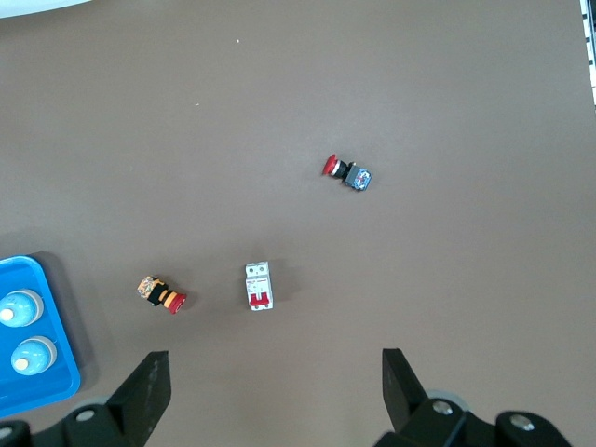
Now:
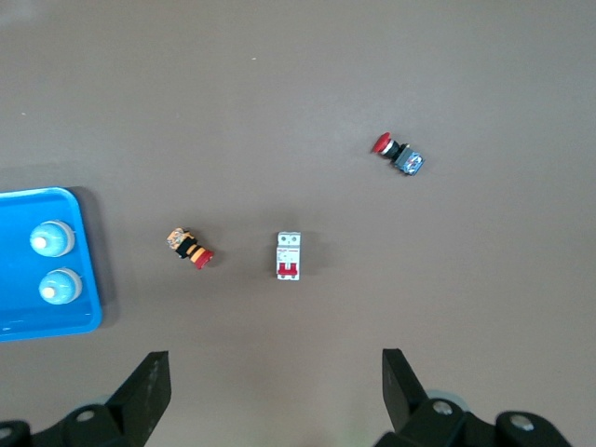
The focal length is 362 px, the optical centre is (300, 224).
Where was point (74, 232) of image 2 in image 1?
[41, 298]
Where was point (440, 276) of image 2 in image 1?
[407, 281]
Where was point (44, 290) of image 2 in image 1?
[16, 362]
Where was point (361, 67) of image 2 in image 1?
[299, 98]
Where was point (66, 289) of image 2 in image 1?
[40, 357]
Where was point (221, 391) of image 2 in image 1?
[214, 434]
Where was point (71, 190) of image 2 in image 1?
[33, 256]
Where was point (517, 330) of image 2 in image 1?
[490, 320]
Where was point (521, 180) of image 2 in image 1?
[464, 179]
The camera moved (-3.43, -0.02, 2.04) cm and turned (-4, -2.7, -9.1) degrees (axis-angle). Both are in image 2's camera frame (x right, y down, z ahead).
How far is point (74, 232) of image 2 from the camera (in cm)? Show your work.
Match in image 1: (41, 298)
Lens distortion: small
With the camera's turn undone = (41, 298) rotated by (4, 2.7, 9.1) degrees = (62, 231)
Disparity in x = 62 - 74 = -12 px
Pixels from centre = 62 - 300 = -238 px
Depth = (focal length × move right - pixels from centre × move ahead) / disparity = (362 × (-3.43) - (-238) × 2.04) / (-12) = (-1241.66 - (-485.52)) / (-12) = -756.14 / (-12) = 63.0 cm
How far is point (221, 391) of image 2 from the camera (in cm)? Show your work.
Match in image 1: (214, 434)
Lens distortion: small
With the camera's turn undone = (214, 434) rotated by (4, 2.7, 9.1) degrees = (206, 385)
Disparity in x = 206 - 221 = -15 px
Pixels from centre = 206 - 300 = -94 px
Depth = (focal length × move right - pixels from centre × move ahead) / disparity = (362 × (-3.43) - (-94) × 2.04) / (-15) = (-1241.66 - (-191.76)) / (-15) = -1049.9 / (-15) = 70.0 cm
